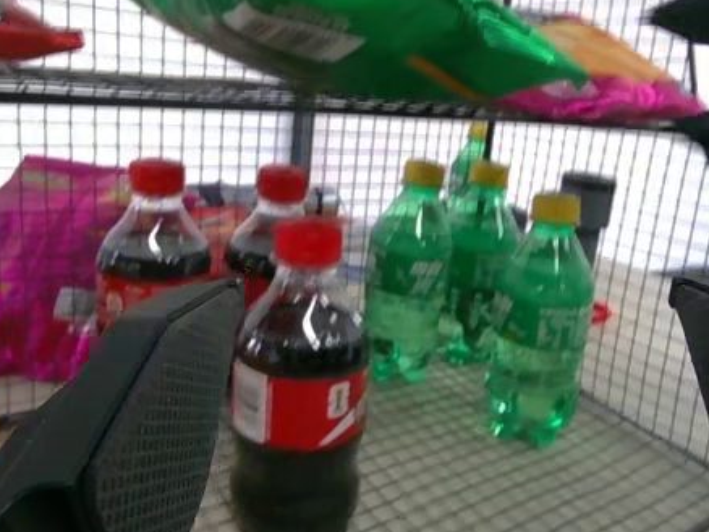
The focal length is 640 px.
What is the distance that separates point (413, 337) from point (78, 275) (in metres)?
0.231

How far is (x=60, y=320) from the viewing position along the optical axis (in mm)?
425

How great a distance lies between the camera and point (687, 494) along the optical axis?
1.204 ft

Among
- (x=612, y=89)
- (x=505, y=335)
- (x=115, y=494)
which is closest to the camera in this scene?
(x=115, y=494)

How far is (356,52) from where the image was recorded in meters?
0.228

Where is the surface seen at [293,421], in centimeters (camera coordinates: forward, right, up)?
(27.0, -2.5, -6.5)

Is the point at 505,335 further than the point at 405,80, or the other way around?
the point at 505,335

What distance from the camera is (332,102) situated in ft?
0.901

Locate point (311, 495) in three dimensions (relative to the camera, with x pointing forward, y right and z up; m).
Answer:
(0.284, -0.019, -0.101)

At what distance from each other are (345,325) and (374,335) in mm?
173

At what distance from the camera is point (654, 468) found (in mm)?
390

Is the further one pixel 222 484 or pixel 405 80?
pixel 222 484

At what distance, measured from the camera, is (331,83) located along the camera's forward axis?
251 millimetres

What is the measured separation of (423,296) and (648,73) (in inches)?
7.74

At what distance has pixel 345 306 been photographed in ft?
0.924

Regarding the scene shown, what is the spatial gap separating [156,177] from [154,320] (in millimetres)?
277

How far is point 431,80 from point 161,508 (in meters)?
0.205

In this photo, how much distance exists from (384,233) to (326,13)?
0.232 m

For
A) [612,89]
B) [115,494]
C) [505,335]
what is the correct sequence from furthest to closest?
[505,335] > [612,89] > [115,494]

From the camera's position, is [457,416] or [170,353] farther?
[457,416]

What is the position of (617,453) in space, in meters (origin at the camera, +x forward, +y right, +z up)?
(0.403, 0.170, -0.122)

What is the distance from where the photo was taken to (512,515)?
1.111ft

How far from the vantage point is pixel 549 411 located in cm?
39.1
